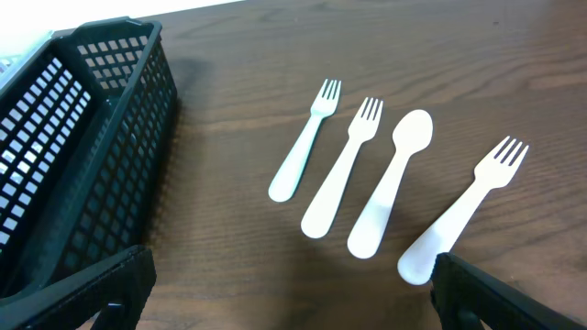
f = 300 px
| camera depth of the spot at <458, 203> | 23.4 cm |
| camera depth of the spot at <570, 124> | 27.2 cm |
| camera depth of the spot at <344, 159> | 27.7 cm |
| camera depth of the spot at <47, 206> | 28.0 cm |
